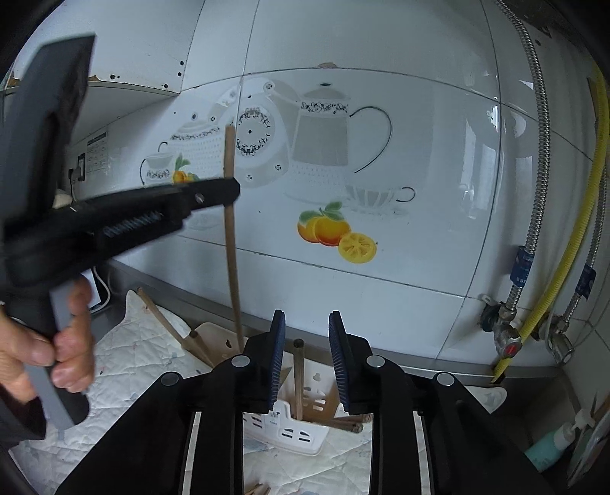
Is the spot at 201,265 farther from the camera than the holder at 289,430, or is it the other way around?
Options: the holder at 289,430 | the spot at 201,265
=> the spot at 201,265
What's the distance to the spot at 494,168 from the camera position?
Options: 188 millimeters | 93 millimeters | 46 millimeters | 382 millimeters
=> 188 millimeters
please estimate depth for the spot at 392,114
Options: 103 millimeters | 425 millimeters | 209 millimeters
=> 209 millimeters
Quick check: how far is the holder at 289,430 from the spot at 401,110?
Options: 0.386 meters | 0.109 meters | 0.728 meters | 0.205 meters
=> 0.386 meters
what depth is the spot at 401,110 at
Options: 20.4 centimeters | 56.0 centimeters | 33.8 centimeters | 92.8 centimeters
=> 20.4 centimeters
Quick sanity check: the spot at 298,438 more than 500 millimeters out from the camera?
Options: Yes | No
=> No
